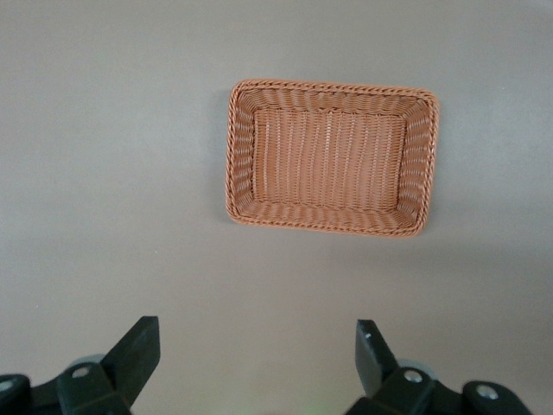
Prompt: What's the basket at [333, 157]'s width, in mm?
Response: 245 millimetres

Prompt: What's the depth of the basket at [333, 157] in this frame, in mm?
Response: 618 millimetres

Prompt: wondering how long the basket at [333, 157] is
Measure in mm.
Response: 343 millimetres

